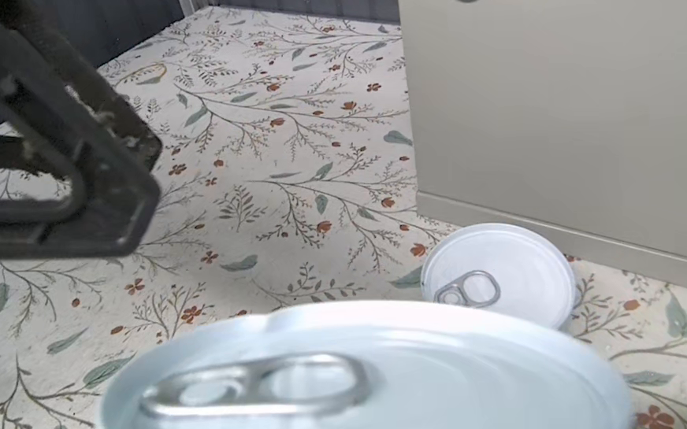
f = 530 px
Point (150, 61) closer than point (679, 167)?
Nope.
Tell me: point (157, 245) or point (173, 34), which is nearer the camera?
Point (157, 245).
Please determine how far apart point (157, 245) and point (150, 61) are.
14.3 inches.
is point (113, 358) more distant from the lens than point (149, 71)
Nope.
